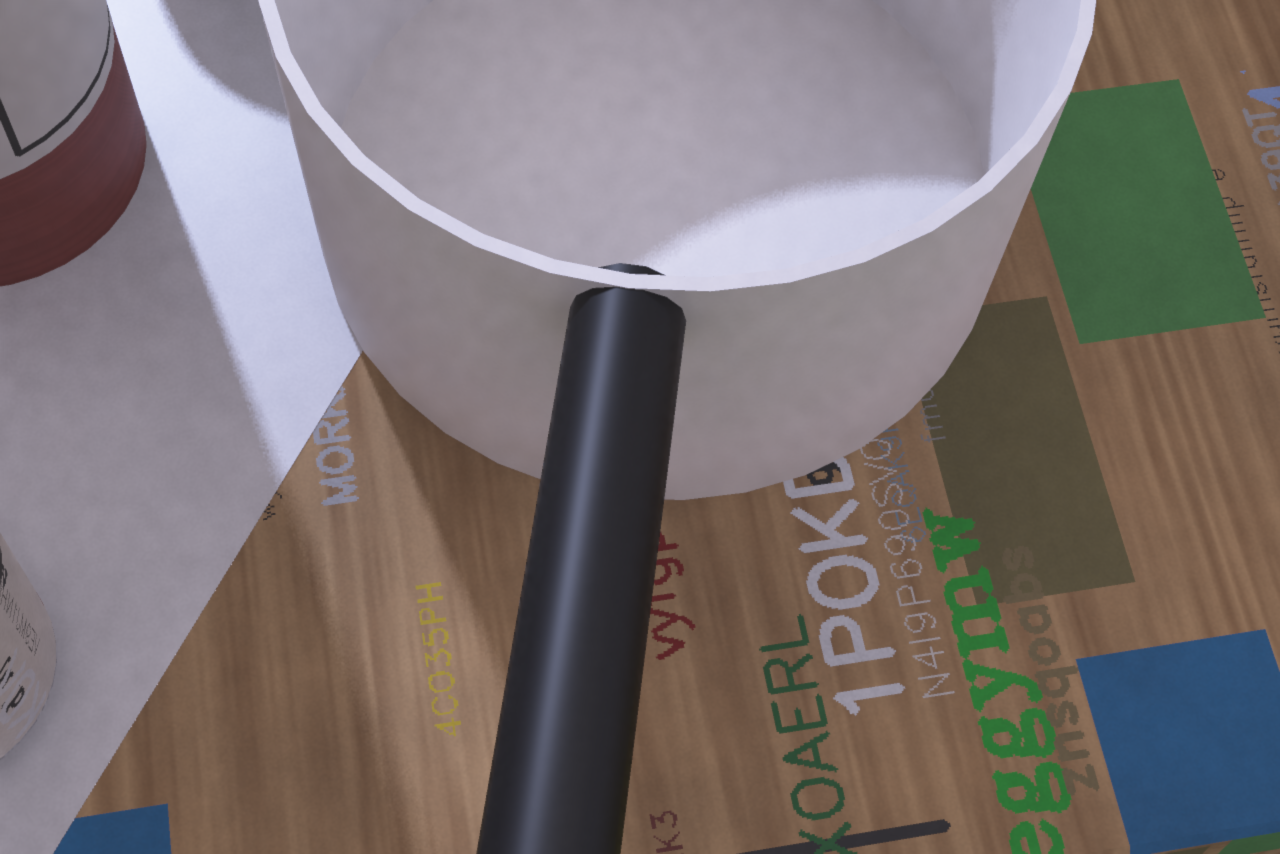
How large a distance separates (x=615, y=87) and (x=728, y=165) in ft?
0.117

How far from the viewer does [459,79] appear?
0.500 m

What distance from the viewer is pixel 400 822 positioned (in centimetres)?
41.8

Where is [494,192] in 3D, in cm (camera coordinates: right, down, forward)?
(-3.5, -5.6, 48.5)

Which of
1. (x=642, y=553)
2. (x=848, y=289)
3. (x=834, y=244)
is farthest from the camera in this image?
(x=834, y=244)

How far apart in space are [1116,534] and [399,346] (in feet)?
0.543

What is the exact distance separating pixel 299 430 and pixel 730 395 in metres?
0.108

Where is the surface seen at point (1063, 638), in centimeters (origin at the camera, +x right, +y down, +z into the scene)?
(9.3, 4.6, 44.2)

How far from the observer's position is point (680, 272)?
0.477 metres

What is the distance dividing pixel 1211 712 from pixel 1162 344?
0.299 feet

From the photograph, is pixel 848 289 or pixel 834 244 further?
pixel 834 244

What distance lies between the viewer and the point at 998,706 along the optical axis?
0.434m

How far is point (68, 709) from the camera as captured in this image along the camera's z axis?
1.401 ft

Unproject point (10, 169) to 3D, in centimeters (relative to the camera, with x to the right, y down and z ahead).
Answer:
(-13.7, -5.6, 43.9)

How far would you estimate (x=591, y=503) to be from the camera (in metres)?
0.338

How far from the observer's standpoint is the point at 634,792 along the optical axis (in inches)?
16.65

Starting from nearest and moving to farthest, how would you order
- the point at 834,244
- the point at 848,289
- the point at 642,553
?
the point at 642,553 → the point at 848,289 → the point at 834,244

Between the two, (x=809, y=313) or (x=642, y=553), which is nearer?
(x=642, y=553)

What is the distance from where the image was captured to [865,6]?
1.689 feet

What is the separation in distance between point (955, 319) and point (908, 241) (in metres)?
0.066

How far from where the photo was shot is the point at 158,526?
0.447 meters

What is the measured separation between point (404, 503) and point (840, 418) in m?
0.099
